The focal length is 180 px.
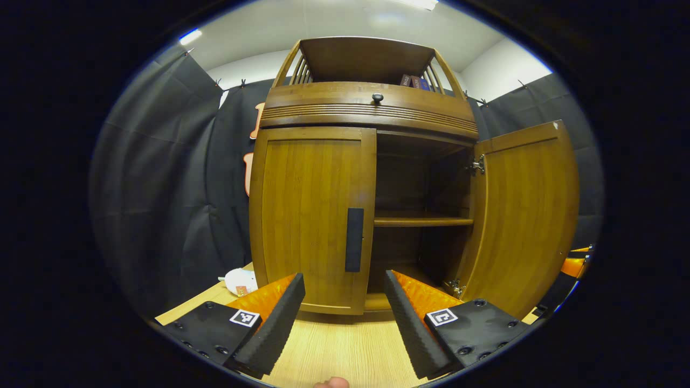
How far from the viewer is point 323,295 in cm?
36.7

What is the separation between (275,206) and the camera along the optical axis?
36.1 cm

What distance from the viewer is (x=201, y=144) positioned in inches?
29.92

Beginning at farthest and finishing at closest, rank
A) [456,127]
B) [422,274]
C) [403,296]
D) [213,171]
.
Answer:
[213,171] → [422,274] → [456,127] → [403,296]

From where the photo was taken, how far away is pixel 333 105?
1.154 ft

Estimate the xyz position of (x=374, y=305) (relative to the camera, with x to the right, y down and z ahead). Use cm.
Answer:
(8.7, 35.4, 39.7)

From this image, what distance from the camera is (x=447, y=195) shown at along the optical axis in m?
0.516

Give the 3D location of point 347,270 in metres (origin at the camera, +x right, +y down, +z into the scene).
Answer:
(0.008, 0.171, 0.327)

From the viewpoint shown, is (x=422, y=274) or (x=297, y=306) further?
(x=422, y=274)

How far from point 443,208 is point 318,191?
1.466 feet

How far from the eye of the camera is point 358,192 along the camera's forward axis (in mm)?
356

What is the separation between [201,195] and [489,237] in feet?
4.249

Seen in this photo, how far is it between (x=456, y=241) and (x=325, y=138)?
0.490 m

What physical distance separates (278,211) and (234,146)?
859 millimetres

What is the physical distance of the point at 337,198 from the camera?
35.8 centimetres

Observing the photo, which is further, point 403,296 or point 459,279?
point 459,279

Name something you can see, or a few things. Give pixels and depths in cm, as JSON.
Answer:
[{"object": "shoe cabinet", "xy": [372, 113], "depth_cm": 34.8}]

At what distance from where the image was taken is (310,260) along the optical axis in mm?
364
